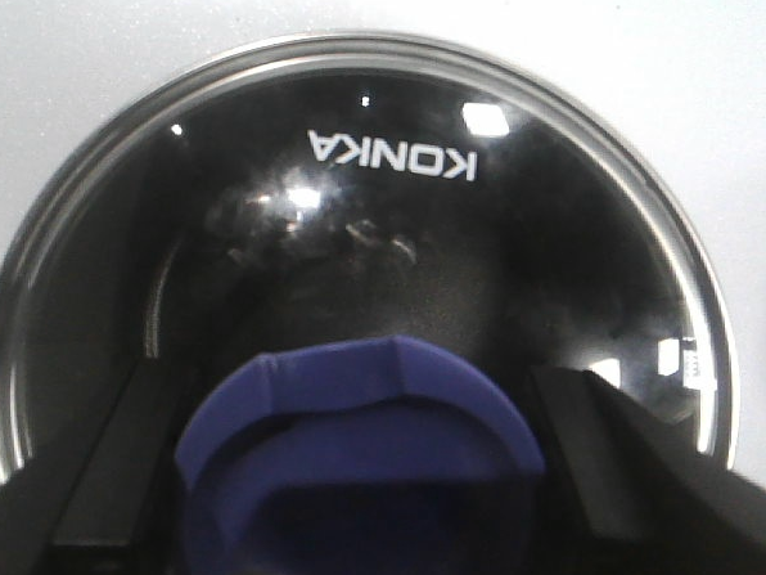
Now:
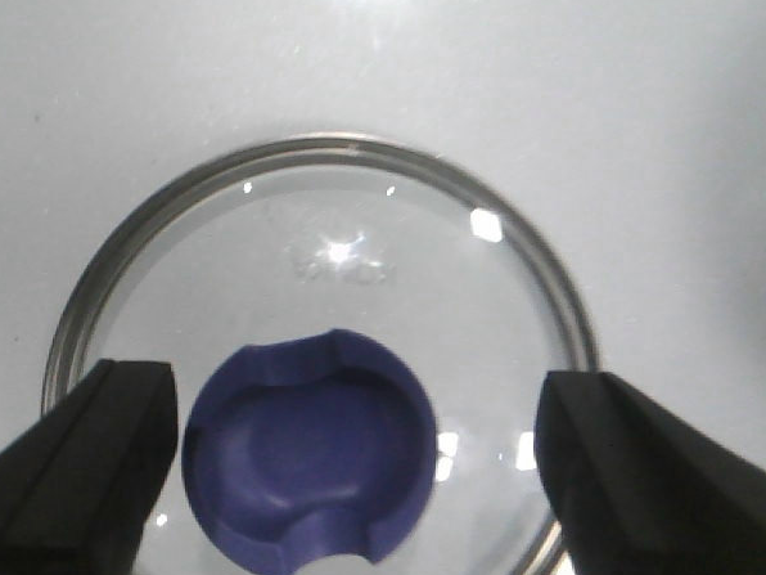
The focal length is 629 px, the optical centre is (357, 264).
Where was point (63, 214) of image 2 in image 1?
out of view
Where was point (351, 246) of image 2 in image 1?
out of view
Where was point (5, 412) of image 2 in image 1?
out of view
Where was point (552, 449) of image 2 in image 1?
on the gripper
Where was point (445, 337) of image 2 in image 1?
out of view
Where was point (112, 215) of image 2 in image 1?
out of view
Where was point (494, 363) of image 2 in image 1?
out of view
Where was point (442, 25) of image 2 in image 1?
out of view
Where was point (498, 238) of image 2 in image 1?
out of view
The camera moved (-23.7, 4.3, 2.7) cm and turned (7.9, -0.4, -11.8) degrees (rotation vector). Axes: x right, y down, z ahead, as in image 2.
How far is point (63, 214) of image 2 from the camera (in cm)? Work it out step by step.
In image 1: out of view, so can't triangulate
Depth: about 20.4 cm
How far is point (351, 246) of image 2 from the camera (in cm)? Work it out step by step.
In image 1: out of view, so can't triangulate
Depth: about 20.2 cm
